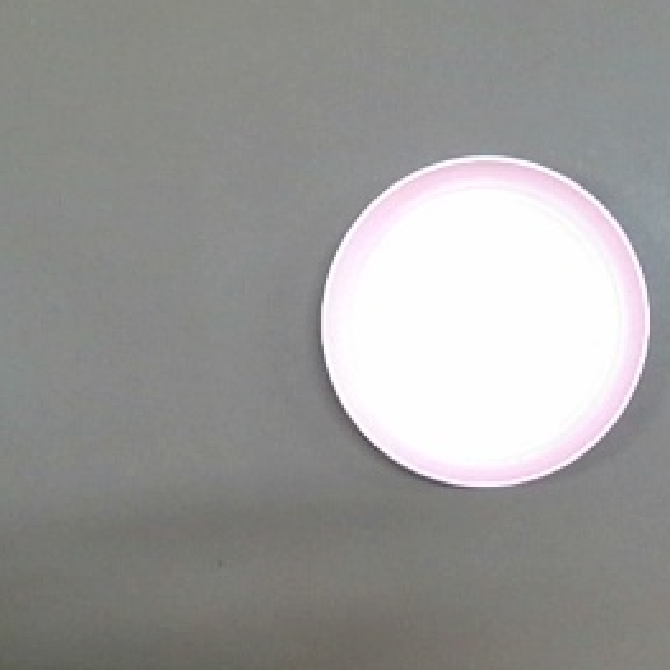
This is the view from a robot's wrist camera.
Which half of the picture (left or right) would you mask so that the part of the round pale pink plate seen at (x=485, y=291) disappears? -> right
If the image were rotated a full 360 degrees, which side would the round pale pink plate seen at (x=485, y=291) be on, right or left? -> right
